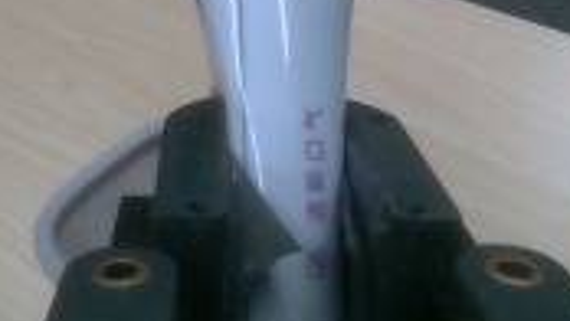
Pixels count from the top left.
Depth-wise, the spot at pixel (532, 8) or the spot at pixel (31, 257): which comes first? Use a full sentence.
Answer: Comparing how far the spot at pixel (532, 8) and the spot at pixel (31, 257) are from the camera, the nearer is the spot at pixel (31, 257).
Depth-wise, the spot at pixel (37, 266) or the spot at pixel (555, 67): which comes first? Use a full sentence.
Answer: Comparing how far the spot at pixel (37, 266) and the spot at pixel (555, 67) are from the camera, the nearer is the spot at pixel (37, 266).
How far off is the spot at pixel (522, 93) from whoever took this picture? Use a full sentence.
Answer: The spot at pixel (522, 93) has a depth from the camera of 40.7 centimeters.
Depth estimate for the spot at pixel (44, 191), please. Use a full sentence.
Answer: In this image, the depth of the spot at pixel (44, 191) is roughly 37.4 centimeters.
Depth of the spot at pixel (113, 139) from the viewer? Answer in a sentence.
Answer: The camera's distance to the spot at pixel (113, 139) comes out to 39.8 centimeters.
dist the spot at pixel (44, 191) to the spot at pixel (532, 8)? Use a full sentence.
Answer: A straight line from the spot at pixel (44, 191) to the spot at pixel (532, 8) would be 126.6 centimeters long.
